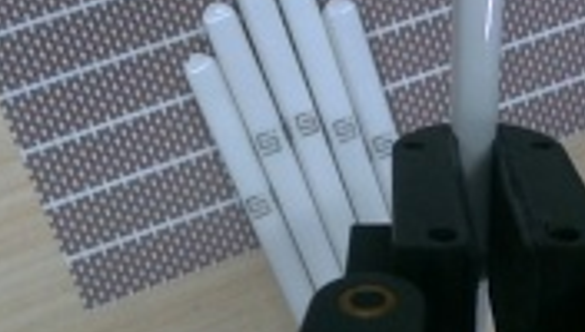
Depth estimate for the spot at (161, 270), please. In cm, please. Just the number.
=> 17.1
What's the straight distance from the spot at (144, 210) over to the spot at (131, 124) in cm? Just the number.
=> 2.0
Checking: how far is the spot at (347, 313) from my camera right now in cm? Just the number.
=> 7.0
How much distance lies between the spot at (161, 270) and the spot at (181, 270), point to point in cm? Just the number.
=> 0.4
